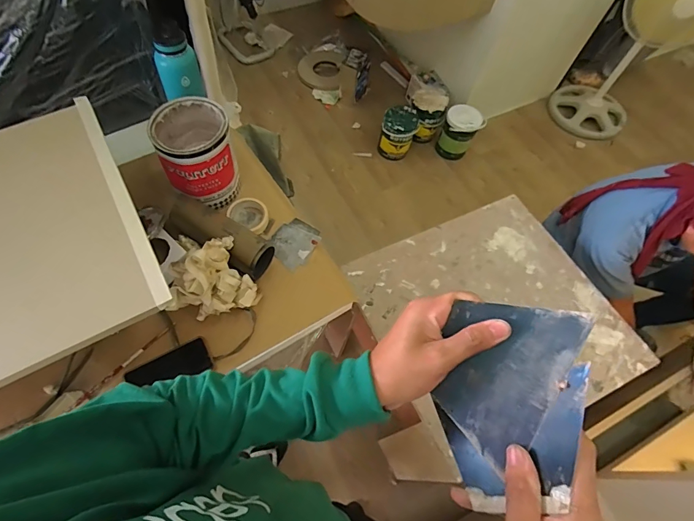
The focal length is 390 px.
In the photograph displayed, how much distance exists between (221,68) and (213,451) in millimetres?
1064

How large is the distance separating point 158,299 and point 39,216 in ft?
2.76

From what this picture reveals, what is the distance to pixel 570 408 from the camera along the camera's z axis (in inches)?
12.06

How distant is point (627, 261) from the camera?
3.844 ft

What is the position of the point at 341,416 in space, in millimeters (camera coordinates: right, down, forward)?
(-6, 132, 336)

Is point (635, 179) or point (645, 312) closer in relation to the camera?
point (635, 179)

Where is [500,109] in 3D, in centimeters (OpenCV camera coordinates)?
(81.2, -80.9, 219.4)

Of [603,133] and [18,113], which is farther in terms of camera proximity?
[603,133]

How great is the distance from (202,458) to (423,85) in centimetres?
213.8

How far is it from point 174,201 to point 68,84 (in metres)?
0.36

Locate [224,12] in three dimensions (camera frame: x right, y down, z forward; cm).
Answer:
(-73.5, -147.7, 229.6)

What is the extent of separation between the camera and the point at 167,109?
2.684 feet

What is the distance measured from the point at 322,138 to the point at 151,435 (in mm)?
1975

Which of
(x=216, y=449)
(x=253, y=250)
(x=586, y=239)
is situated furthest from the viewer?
(x=586, y=239)

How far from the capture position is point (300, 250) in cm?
89.6

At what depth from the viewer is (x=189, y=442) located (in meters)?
0.36

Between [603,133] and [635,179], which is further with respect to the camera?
[603,133]

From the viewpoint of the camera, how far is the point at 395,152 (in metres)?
2.03

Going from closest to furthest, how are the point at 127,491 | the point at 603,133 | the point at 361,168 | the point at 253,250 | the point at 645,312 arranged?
1. the point at 127,491
2. the point at 253,250
3. the point at 645,312
4. the point at 361,168
5. the point at 603,133

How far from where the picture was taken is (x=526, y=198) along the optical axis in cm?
210.9

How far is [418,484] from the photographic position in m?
1.35

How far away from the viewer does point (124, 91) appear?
959 mm

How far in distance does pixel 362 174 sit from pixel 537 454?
183.1cm
